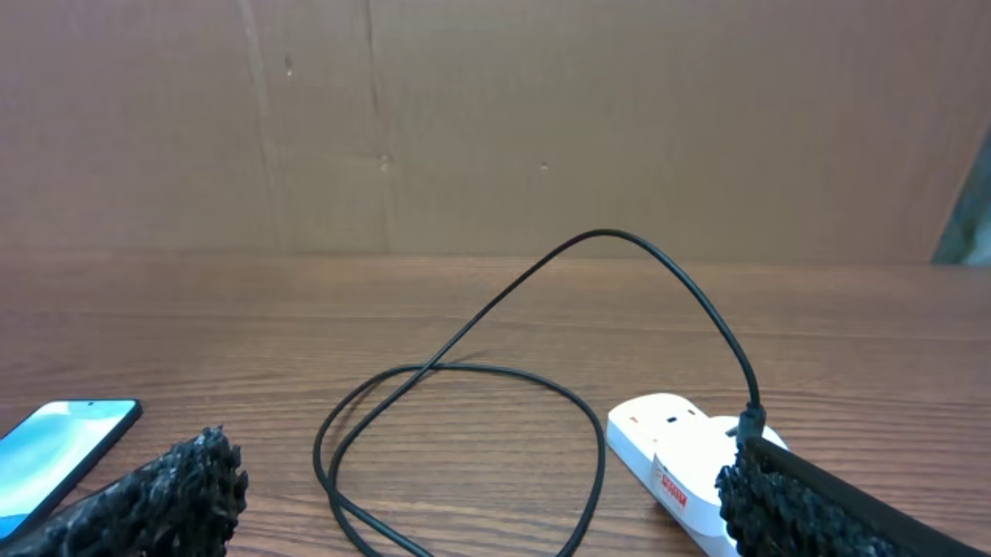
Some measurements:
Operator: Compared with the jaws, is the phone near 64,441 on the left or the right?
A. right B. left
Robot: B
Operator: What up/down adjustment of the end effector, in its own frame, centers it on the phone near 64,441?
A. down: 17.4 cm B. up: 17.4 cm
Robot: A
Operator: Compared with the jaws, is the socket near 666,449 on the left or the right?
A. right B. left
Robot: A
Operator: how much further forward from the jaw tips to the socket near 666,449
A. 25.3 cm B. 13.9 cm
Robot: B
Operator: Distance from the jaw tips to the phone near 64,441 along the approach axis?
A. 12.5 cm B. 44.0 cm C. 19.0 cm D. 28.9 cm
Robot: C
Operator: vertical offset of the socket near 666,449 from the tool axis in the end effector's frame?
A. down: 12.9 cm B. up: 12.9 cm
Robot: A
